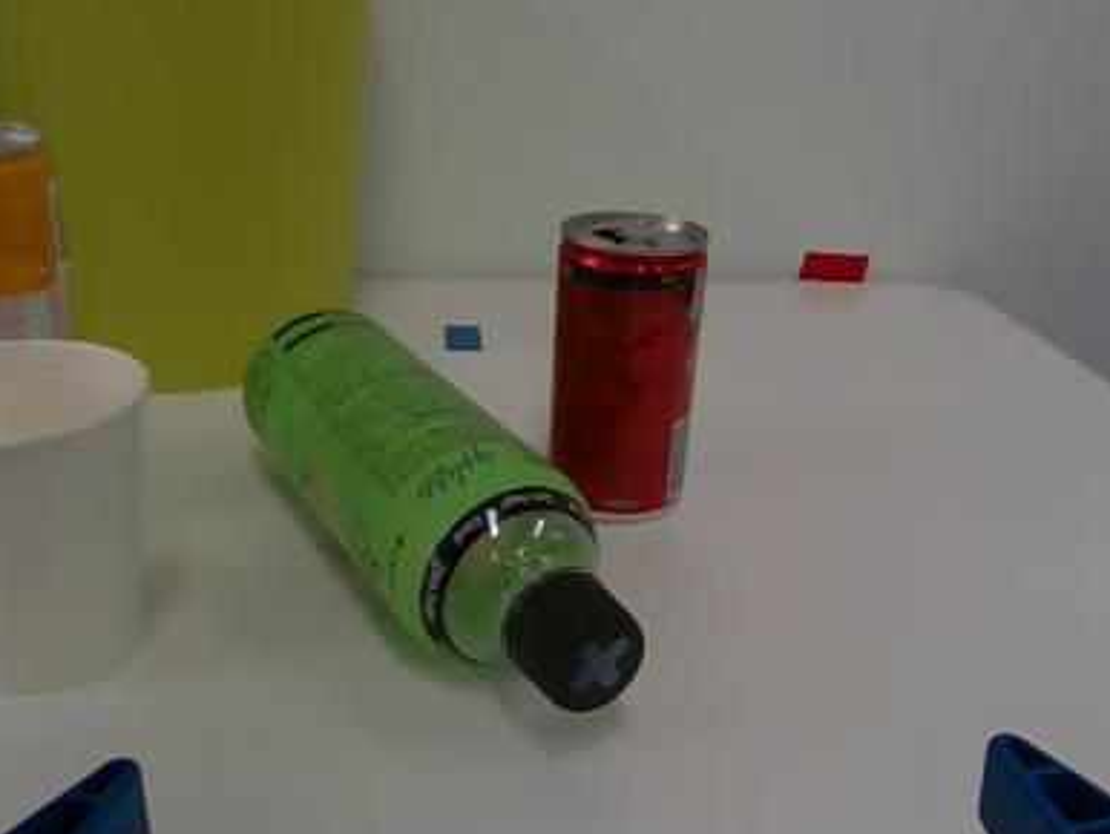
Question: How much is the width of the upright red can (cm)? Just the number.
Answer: 5.0

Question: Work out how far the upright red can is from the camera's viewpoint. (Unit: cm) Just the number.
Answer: 38.7

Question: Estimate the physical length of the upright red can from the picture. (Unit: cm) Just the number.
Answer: 11.2

